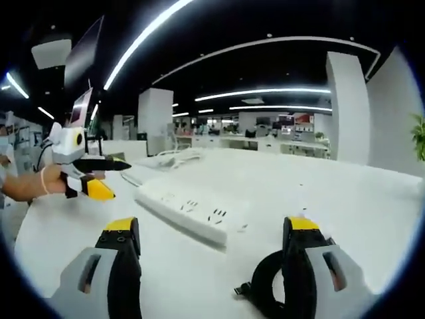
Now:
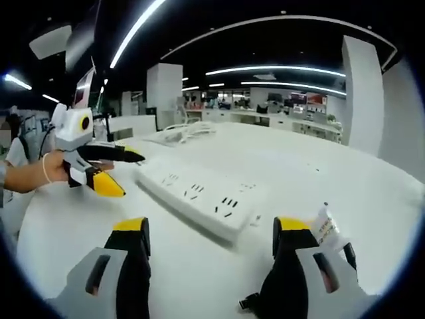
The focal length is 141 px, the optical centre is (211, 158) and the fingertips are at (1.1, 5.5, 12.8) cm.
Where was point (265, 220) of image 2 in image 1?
[252, 228]
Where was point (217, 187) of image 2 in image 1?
[209, 201]
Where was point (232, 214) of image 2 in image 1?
[222, 222]
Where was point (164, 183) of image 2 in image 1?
[163, 200]
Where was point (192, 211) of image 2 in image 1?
[186, 220]
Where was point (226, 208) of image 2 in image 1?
[217, 217]
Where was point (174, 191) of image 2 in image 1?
[171, 205]
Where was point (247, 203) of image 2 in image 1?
[234, 213]
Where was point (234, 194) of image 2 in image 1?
[223, 206]
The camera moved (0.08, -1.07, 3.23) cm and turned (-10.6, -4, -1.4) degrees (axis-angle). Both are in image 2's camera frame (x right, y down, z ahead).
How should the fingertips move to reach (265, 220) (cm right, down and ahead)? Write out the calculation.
Match in image 1: (252, 228)
Lens distortion: large, but it mostly cancels out here
Corrected for the turn = (252, 228) rotated by (10.6, 4, 1.4) degrees = (258, 200)
Disparity in y = 200 - 220 = -20 px
Pixels from centre = 200 - 158 = 42 px
Depth = (focal length * move down - pixels from centre * move ahead) / disparity = (141 * (-1.07) - 42 * 3.23) / (-20) = (-150.87 - 135.66) / (-20) = -286.53 / (-20) = 14.3 cm
Right of the camera: about 6.3 cm
Down from the camera: about 7.2 cm
Offset = (right, down, depth) - fingertips = (6.3, 7.2, 14.3) - (1.1, 5.5, 12.8) = (5.2, 1.7, 1.5) cm
Between the fingers? no
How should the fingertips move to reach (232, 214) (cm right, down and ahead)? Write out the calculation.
Match in image 1: (222, 222)
Lens distortion: small
Corrected for the turn = (222, 222) rotated by (10.6, 4, 1.4) degrees = (230, 193)
Disparity in y = 193 - 214 = -21 px
Pixels from centre = 193 - 158 = 35 px
Depth = (focal length * move down - pixels from centre * move ahead) / disparity = (141 * (-1.07) - 35 * 3.23) / (-21) = (-150.87 - 113.05) / (-21) = -263.92 / (-21) = 12.6 cm
Right of the camera: about 2.0 cm
Down from the camera: about 5.4 cm
Offset = (right, down, depth) - fingertips = (2.0, 5.4, 12.6) - (1.1, 5.5, 12.8) = (0.9, -0.1, -0.2) cm
Between the fingers? yes
